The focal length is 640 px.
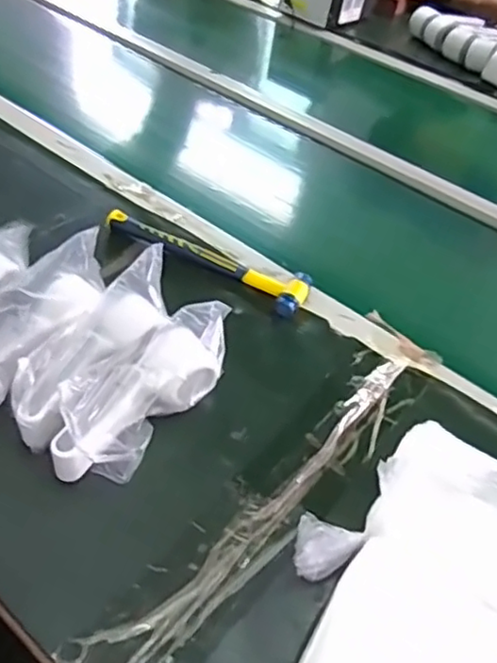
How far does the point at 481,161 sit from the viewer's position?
2.134 meters

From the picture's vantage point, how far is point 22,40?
210.1 centimetres

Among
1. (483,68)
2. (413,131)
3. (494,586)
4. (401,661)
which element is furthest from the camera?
(413,131)

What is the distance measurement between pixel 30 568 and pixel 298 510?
8.43 inches

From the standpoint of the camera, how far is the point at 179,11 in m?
1.988

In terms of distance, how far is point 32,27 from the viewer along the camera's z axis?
2.099 m

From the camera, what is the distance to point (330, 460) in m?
0.551

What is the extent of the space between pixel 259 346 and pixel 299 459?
13.4 centimetres

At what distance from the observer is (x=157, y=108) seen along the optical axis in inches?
85.32

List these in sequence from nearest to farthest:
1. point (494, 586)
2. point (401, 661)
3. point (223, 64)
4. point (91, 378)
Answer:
point (401, 661) → point (494, 586) → point (91, 378) → point (223, 64)

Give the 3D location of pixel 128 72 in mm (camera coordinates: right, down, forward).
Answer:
(-489, -1057, 2540)

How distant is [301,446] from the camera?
56.4cm

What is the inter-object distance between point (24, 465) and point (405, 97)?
159.2 centimetres

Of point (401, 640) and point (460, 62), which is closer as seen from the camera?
point (401, 640)

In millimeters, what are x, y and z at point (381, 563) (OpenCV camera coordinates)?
(90, 158, 446)

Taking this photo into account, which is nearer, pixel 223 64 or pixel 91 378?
pixel 91 378

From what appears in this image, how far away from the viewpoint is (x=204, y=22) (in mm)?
2011

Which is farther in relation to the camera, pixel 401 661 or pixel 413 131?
pixel 413 131

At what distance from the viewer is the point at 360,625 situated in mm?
418

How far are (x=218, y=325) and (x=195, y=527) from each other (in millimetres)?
172

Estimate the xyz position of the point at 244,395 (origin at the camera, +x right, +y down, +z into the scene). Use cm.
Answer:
(-0.4, 5.9, 59.8)

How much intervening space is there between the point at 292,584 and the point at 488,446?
0.229 metres

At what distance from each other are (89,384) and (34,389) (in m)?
0.045
